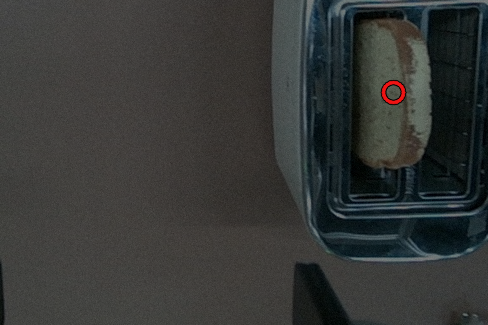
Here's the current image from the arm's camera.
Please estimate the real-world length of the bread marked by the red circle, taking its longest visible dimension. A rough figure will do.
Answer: 10 centimeters
